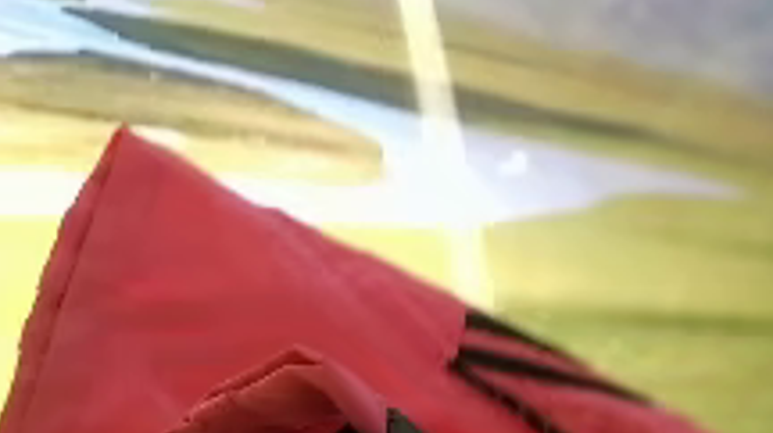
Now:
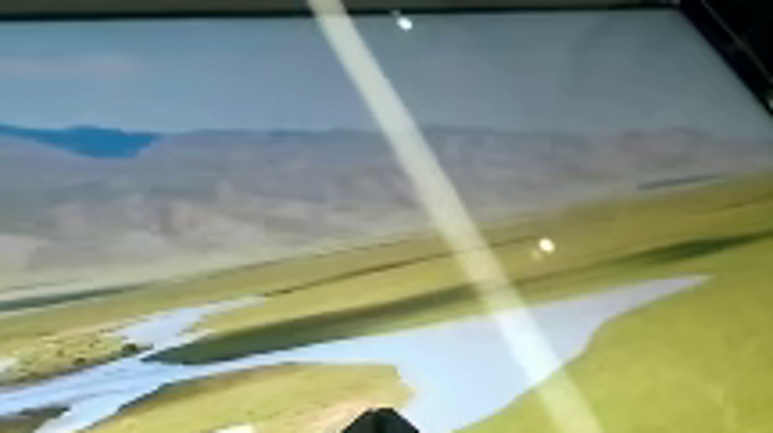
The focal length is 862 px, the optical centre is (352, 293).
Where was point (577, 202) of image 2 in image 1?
[676, 66]
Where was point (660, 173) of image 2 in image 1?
[770, 74]
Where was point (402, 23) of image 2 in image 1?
out of view
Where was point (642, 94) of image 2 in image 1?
out of view
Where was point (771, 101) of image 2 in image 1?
out of view
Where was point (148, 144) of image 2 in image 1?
out of view
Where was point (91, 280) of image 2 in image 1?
out of view
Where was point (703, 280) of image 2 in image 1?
out of view
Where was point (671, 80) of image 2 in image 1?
out of view
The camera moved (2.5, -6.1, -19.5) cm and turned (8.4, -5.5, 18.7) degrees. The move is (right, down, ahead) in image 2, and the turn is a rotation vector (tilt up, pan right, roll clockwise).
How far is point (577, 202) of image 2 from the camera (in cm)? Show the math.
Same point in image 1: (676, 66)
Lens distortion: small
With the camera's turn undone = (676, 66) rotated by (-8.4, 5.5, -18.7) degrees = (688, 85)
Disparity in y = 85 - 202 = -117 px
Pixels from centre = 85 - 293 = -208 px
Depth = (focal length * move down - pixels from centre * move ahead) / disparity = (862 * (-6.1) - (-208) * (-19.5)) / (-117) = (-5258.2 - 4056) / (-117) = -9314.2 / (-117) = 79.6 cm
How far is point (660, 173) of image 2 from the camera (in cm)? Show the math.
Same point in image 1: (770, 74)
Lens distortion: small
With the camera's turn undone = (770, 74) rotated by (-8.4, 5.5, -18.7) degrees = (783, 60)
Disparity in x = 783 - 660 = 123 px
Pixels from centre = 783 - 352 = 431 px
Depth = (focal length * move right - pixels from centre * move ahead) / disparity = (862 * 2.5 - 431 * (-19.5)) / 123 = (2155 - (-8404.5)) / 123 = 10559.5 / 123 = 85.8 cm
